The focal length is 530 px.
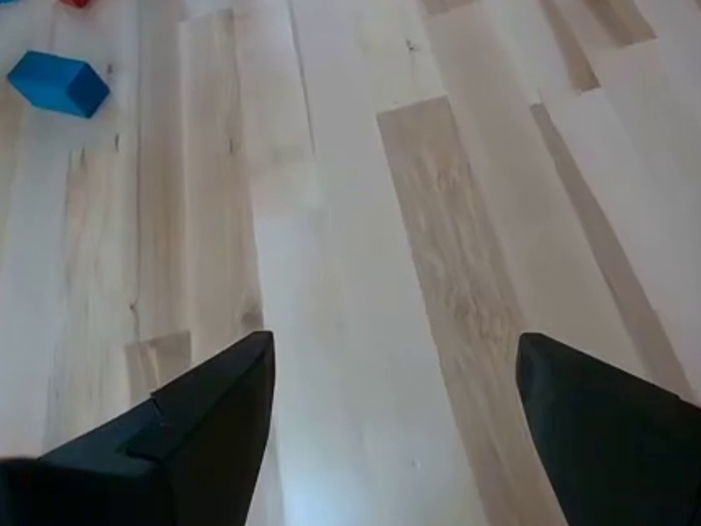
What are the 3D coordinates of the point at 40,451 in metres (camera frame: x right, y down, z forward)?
(-0.169, 0.103, 0.285)

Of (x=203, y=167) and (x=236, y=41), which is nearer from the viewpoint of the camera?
(x=203, y=167)

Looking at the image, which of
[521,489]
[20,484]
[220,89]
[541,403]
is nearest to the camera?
[20,484]

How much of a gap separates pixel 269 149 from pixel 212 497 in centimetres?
29.4

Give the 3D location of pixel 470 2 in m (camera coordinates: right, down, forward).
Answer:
(0.083, -0.179, 0.365)

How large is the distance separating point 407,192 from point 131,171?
0.19 m

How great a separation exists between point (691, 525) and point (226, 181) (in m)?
0.32

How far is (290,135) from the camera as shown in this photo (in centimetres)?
34.6

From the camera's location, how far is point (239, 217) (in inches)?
12.83

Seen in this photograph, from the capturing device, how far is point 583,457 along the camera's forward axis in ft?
0.27

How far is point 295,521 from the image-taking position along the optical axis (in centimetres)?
24.4

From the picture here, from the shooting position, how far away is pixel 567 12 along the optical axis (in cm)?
34.4

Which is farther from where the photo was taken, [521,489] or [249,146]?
[249,146]

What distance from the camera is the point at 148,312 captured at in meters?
0.31

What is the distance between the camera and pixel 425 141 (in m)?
0.32

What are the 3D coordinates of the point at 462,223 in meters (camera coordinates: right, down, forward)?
(0.062, -0.022, 0.293)

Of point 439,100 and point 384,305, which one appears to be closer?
point 384,305

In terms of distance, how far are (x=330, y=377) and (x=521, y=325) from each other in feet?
0.33

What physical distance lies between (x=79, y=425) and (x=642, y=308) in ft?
0.98

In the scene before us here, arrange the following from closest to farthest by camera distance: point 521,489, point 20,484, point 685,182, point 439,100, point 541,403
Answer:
point 20,484
point 541,403
point 521,489
point 685,182
point 439,100

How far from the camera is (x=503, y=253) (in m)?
0.28

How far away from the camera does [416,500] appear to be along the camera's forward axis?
0.24 m

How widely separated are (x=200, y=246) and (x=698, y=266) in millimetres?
270
